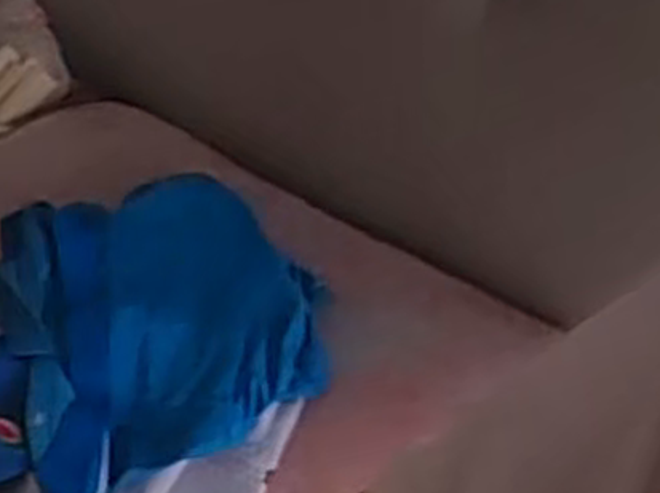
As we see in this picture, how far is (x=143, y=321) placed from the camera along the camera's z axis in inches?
43.90

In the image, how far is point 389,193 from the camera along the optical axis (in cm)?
137.4

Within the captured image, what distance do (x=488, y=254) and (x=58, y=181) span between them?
47.2cm

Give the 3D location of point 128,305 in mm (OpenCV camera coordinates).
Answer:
(-180, 53, 1120)

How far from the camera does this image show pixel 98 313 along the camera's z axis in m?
1.112

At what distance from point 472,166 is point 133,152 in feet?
1.175

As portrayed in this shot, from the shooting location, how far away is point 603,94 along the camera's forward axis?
4.384ft

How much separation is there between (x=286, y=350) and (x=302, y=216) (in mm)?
262

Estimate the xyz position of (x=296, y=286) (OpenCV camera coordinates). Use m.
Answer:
(-0.031, 0.037, 1.177)

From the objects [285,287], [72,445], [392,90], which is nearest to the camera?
[72,445]

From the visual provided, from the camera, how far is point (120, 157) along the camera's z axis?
1.332 metres

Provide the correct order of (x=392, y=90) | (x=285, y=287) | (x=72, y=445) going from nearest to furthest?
(x=72, y=445), (x=285, y=287), (x=392, y=90)

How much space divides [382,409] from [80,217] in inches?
13.40

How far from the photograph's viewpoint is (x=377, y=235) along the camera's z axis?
54.54 inches

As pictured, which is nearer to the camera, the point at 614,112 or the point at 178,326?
the point at 178,326

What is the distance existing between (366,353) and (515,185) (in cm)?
31.3

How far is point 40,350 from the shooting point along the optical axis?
1091mm

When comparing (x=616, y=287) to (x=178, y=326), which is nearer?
(x=178, y=326)

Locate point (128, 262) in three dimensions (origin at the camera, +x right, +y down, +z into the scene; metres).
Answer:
(-0.182, 0.014, 1.134)

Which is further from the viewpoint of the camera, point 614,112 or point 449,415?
point 614,112

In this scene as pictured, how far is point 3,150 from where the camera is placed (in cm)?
130.7

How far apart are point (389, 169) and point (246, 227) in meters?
0.237

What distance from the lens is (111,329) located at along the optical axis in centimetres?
110.8
